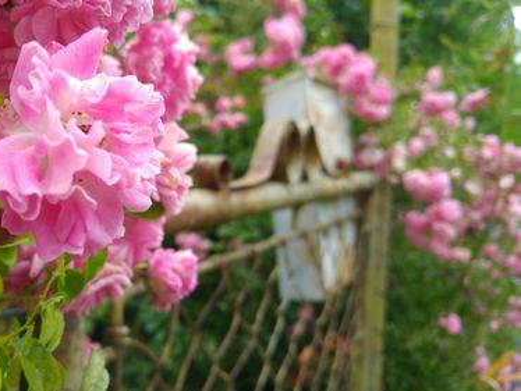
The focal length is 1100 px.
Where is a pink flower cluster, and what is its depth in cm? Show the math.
Location: (85, 166)
Edge pixels: (71, 43), (99, 302)
Span in the image = √((99 − 71)² + (302 − 43)²) = 261 px
Real span ≈ 9.3 cm
Depth = focal length × real span ÷ span in the image = 1100 × 9.3 ÷ 261 = 39.2 cm
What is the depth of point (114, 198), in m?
0.40
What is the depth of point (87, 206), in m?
0.39
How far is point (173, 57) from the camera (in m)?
0.56
